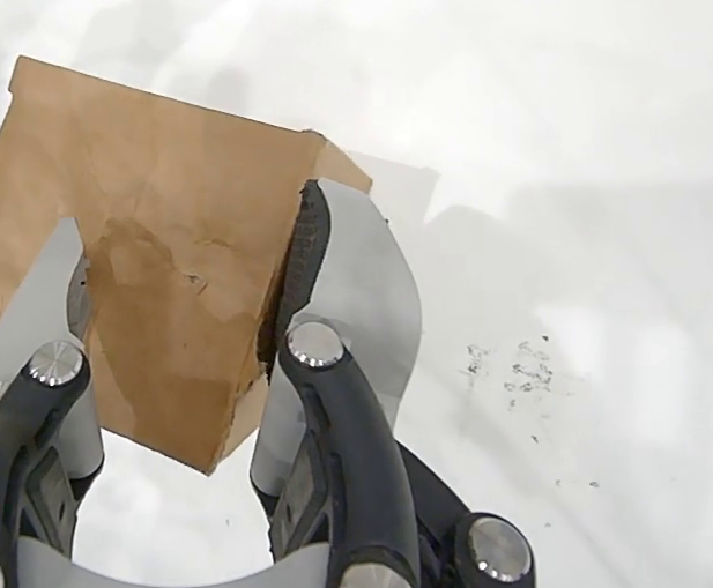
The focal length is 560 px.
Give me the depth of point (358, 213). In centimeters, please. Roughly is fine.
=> That's 11 cm.
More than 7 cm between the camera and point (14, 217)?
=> yes
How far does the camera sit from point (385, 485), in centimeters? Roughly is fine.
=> Looks like 7 cm.
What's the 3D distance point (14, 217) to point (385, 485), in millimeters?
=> Approximately 104 mm.
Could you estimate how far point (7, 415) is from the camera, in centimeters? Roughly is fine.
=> Looks like 7 cm.
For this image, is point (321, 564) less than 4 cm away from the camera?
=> no
